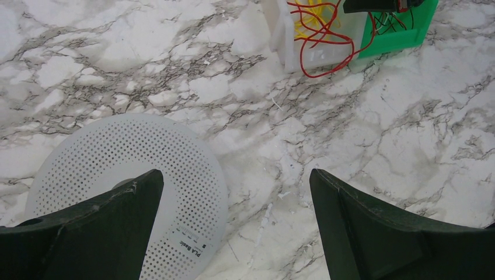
Question: The gripper needs to line up with the white perforated disc; what side-to-side move does that take (millimetres)? Tell me briefly.
Answer: Close to 123 mm to the left.

Question: Please report the distance between the lens and the white perforated disc. (Unit: millimetres) Tell me briefly.
Answer: 272 mm or so.

